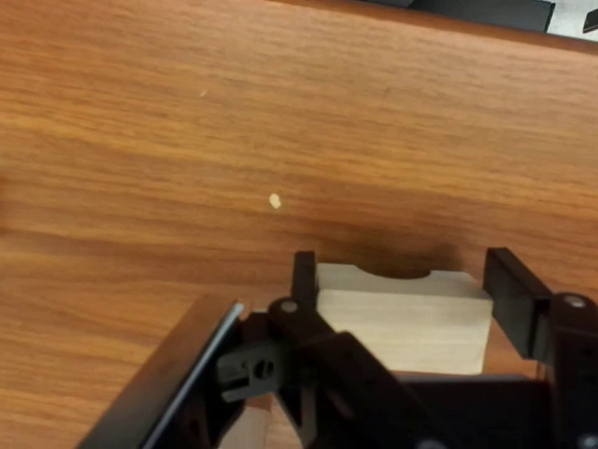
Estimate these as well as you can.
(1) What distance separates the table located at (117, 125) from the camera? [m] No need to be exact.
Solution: About 0.17 m
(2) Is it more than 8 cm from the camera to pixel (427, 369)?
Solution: Yes
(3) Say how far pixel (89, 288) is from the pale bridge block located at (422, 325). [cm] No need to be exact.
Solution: About 13 cm
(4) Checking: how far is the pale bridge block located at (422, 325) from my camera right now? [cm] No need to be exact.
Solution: About 15 cm
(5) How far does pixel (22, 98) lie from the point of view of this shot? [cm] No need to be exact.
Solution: About 17 cm
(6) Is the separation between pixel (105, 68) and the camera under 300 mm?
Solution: Yes
